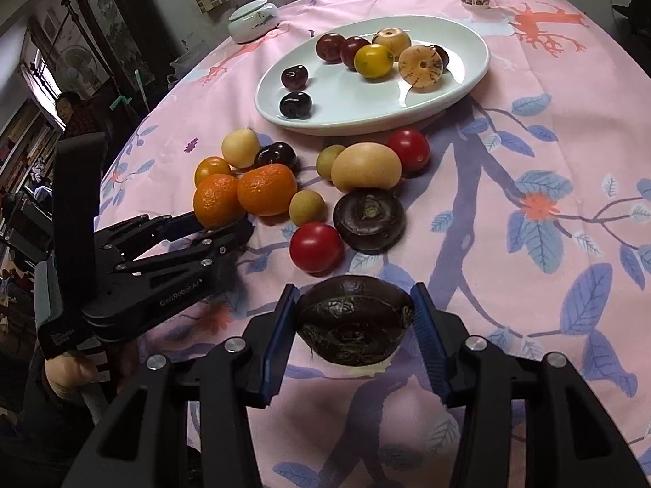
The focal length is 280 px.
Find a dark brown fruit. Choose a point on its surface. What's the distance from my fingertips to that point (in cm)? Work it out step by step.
Where the fingertips would meet: at (359, 297), depth ~ 12.9 cm
Dark brown fruit: at (353, 323), depth ~ 9.9 cm
Ahead = object depth - fingertip depth = 9.9 - 12.9 = -3.0 cm
Right of the fingertips ~ -0.2 cm
Down from the fingertips ~ 0.2 cm
Straight-line distance = sqrt(ahead**2 + right**2 + down**2) = sqrt((-3.0)**2 + (-0.2)**2 + 0.2**2) = 3.0 cm
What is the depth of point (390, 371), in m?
0.131
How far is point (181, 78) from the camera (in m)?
0.989
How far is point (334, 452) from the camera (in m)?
0.094
